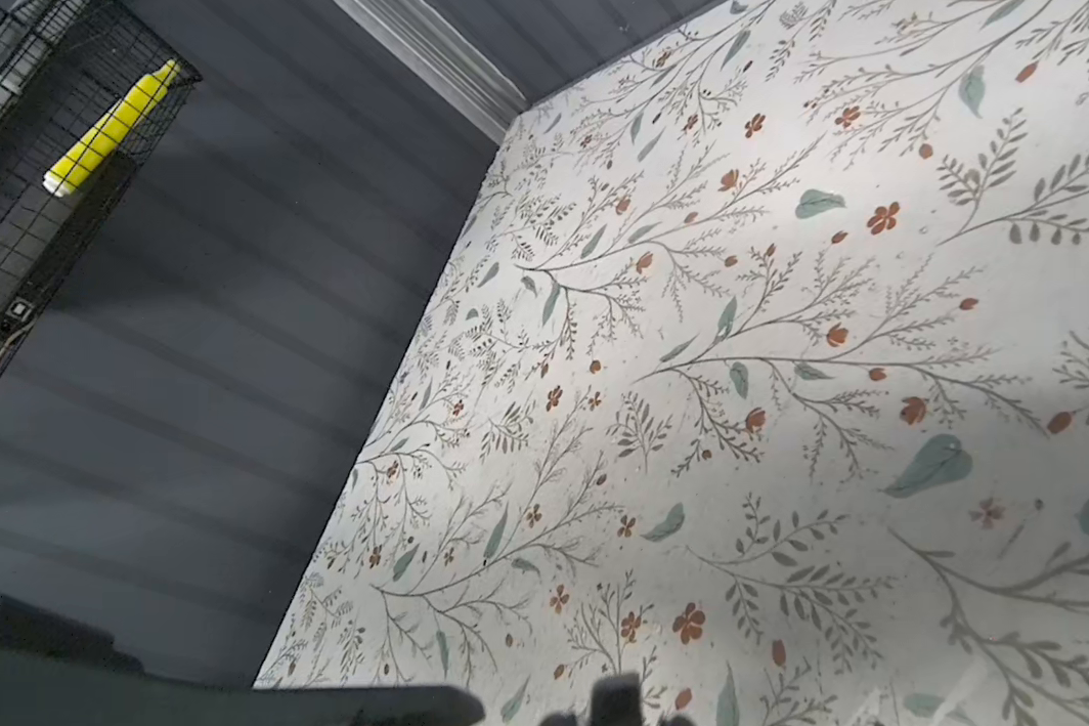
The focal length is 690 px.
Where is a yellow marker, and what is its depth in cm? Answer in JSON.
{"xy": [112, 125], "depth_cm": 45.8}
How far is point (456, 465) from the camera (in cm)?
52.2
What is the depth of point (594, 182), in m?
0.57
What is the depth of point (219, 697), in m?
0.10
